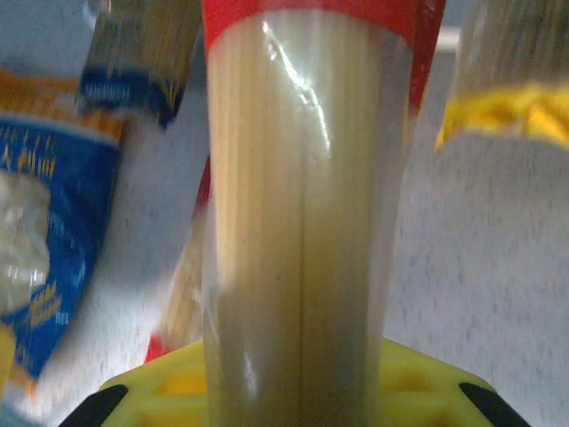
How far into the scene is the surface at x=553, y=398, counting from the camera?
[1] 4.3 inches
[2] 8.1 inches
2
How far does the camera sit from the surface at x=271, y=191?
[1] 0.6 inches
[2] 1.3 inches
[3] 2.1 inches
[4] 0.9 inches
3
Report the depth value at the surface at x=199, y=130.
[1] 34.5 inches
[2] 11.7 inches
[3] 16.8 inches
[4] 24.1 inches
2
2 inches: is the surface at x=512, y=76 farther than that from the camera?
[1] Yes
[2] No
1
Estimate how far the surface at x=199, y=130 lies from the surface at x=51, y=340 in the physical scene.
[1] 8.1 inches
[2] 15.1 inches
1
Find the distance between the surface at x=446, y=252 and the camera.
[1] 4.9 inches
[2] 17.0 inches
[3] 9.2 inches
3
I'd like the distance from the camera to the surface at x=143, y=351.
[1] 33.6 inches
[2] 6.5 inches
[3] 19.4 inches
[4] 11.2 inches
4
Can you tell how far the surface at x=51, y=340 is from the camera?
[1] 33.8 inches
[2] 10.7 inches
[3] 19.0 inches
2
